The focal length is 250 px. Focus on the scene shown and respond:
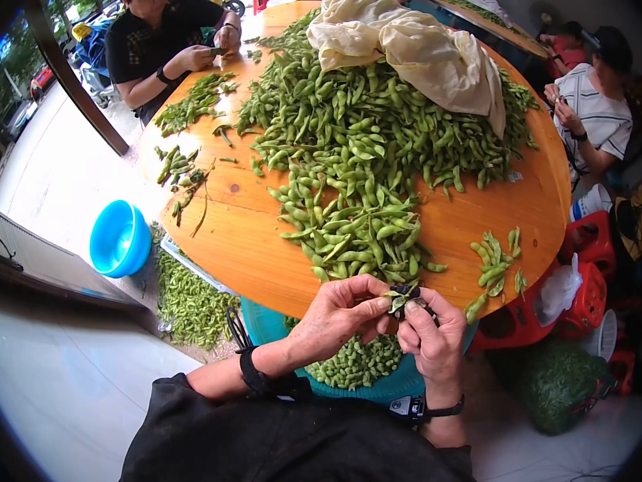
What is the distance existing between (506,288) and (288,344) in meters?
0.36

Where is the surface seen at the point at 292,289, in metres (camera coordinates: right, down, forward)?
(-0.040, 0.068, 0.338)

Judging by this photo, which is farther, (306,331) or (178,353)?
(178,353)

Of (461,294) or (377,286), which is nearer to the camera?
(377,286)

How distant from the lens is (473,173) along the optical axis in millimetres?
384

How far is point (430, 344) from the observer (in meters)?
0.22

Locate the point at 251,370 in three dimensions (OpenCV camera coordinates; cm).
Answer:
(-8.3, 15.4, 25.6)

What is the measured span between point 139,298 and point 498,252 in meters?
1.45

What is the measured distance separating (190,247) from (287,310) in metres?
0.19

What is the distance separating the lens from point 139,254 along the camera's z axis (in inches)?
38.31

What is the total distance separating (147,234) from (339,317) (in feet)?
3.90

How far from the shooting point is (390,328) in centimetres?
27.0

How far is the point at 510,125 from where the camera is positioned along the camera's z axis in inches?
15.64

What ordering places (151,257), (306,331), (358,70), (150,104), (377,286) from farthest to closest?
(151,257), (150,104), (358,70), (377,286), (306,331)

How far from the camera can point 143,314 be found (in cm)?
97.9

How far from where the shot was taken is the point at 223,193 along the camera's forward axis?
0.38m

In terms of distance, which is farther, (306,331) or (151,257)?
(151,257)

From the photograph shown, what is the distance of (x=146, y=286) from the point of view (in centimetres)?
104.1

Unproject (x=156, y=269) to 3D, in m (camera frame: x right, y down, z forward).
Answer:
(-0.863, 0.162, 1.074)

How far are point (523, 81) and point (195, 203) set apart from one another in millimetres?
1131

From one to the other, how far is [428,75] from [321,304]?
13.52 inches

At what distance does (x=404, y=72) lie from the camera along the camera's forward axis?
266 millimetres

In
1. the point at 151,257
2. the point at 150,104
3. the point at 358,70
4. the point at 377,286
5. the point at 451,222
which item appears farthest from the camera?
the point at 151,257
